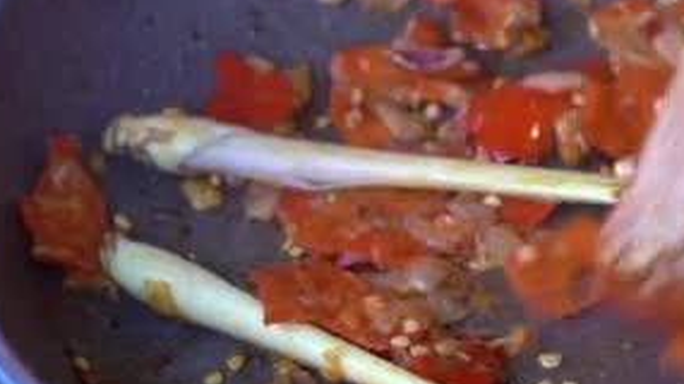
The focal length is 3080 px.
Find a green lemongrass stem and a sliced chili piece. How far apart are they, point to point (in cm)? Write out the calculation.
Green lemongrass stem: pixel (519, 181), depth ≈ 54.7 cm
Sliced chili piece: pixel (334, 303), depth ≈ 53.1 cm
Offset across the image ≈ 3.8 cm
Depth offset = 54.7 − 53.1 = 1.6 cm
Straight-line distance = √(offset across the image² + depth offset²) = √(3.8² + 1.6²) = 4.1 cm
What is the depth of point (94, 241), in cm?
54.2
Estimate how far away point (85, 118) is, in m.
0.564
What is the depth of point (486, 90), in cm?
57.7
